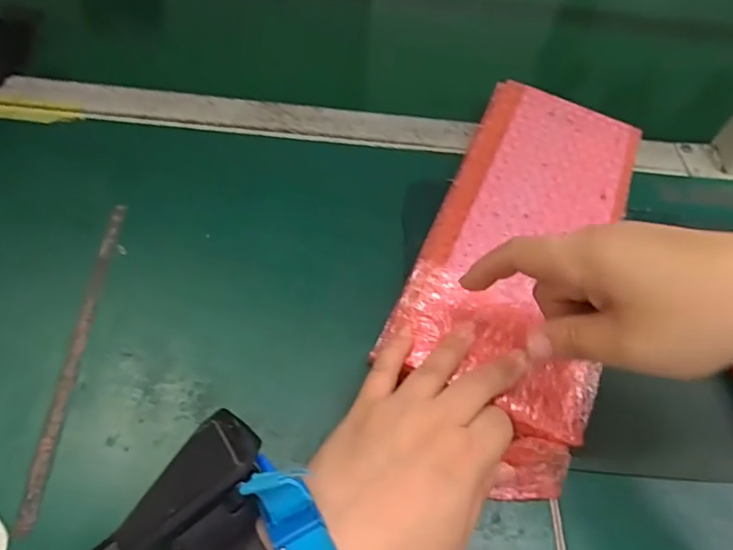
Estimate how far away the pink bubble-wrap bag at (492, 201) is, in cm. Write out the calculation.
Endpoints: (639, 129), (494, 500)
Actual size ≈ 27.5 cm
Size in pixels = √((639 - 494)² + (500 - 129)²) = 398 px
Focal length ≈ 520 px
Depth = focal length × actual size / size in pixels = 520 × 27.5 / 398 = 35.9 cm
